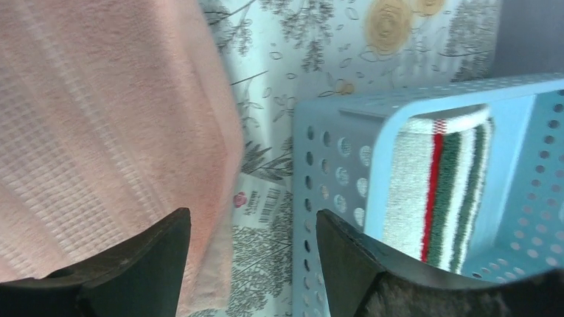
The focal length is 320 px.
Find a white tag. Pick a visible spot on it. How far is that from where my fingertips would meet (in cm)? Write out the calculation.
Where the fingertips would meet: at (252, 215), depth ≈ 14.9 cm
White tag: at (259, 195), depth ≈ 20.3 cm
Ahead = object depth − fingertip depth = 20.3 − 14.9 = 5.4 cm
Right of the fingertips ≈ 0.4 cm
Down from the fingertips ≈ -0.6 cm
Distance = √(ahead² + right² + down²) = √(5.4² + 0.4² + (-0.6)²) = 5.4 cm
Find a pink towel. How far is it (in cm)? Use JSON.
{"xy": [91, 137], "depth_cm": 15.1}
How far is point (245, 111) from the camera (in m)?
0.181
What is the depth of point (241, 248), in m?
0.210
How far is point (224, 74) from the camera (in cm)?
16.9
